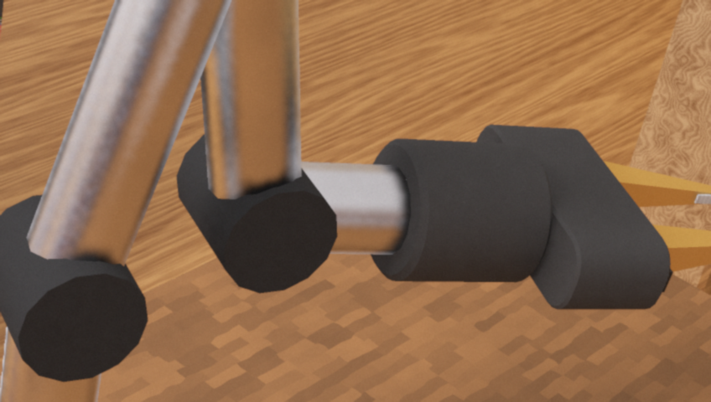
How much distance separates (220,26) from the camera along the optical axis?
67.2cm

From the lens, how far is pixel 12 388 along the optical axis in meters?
0.741

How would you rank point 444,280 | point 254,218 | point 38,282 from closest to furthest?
point 38,282 < point 254,218 < point 444,280

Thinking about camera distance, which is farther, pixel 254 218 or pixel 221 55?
pixel 254 218

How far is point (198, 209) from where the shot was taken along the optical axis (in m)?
0.780

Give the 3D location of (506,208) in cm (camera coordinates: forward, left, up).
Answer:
(80.7, -7.2, -0.3)

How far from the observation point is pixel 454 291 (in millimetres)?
1090

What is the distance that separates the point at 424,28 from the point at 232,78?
2587mm

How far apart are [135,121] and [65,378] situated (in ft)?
0.401

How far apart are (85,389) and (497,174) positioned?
220 mm

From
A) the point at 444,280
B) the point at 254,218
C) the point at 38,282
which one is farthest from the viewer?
the point at 444,280

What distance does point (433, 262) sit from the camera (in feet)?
2.632

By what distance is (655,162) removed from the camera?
2.458 metres

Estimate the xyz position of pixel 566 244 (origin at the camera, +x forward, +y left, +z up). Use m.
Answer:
(0.809, -0.101, -0.021)

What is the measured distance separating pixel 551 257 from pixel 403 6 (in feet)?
8.376

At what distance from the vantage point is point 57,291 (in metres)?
0.692

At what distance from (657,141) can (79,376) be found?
5.955ft

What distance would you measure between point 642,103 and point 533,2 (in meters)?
0.413

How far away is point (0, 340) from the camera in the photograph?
2224mm

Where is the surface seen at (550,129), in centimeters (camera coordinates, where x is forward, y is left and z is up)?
(89.1, -10.2, 3.8)

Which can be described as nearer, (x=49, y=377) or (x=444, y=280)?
(x=49, y=377)

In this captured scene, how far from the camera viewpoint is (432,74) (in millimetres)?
3115
